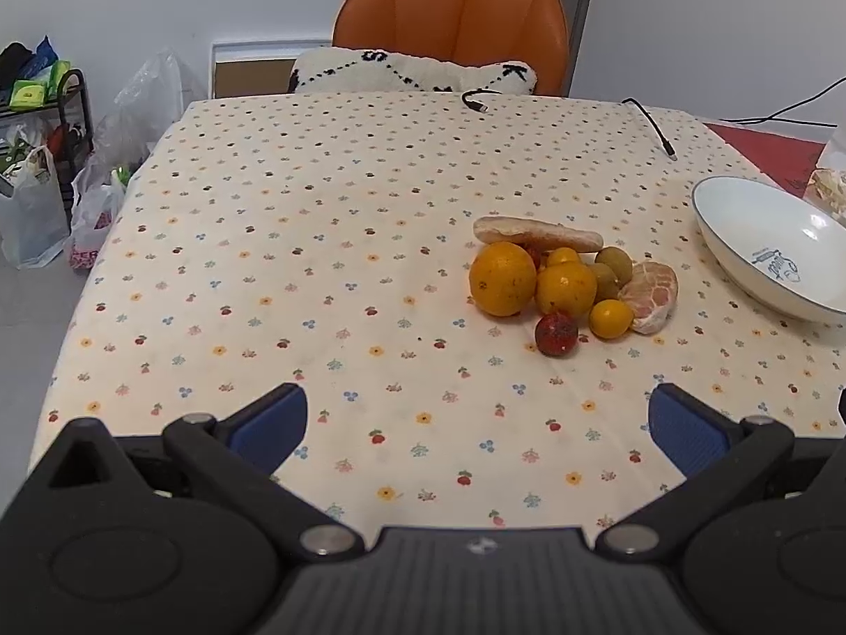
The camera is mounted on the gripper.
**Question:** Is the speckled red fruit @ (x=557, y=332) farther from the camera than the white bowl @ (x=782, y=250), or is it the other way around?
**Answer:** The white bowl

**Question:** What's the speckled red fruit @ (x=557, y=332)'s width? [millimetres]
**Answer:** 25 millimetres

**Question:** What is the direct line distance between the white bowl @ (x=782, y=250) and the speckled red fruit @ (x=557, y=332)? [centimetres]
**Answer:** 29.3 centimetres

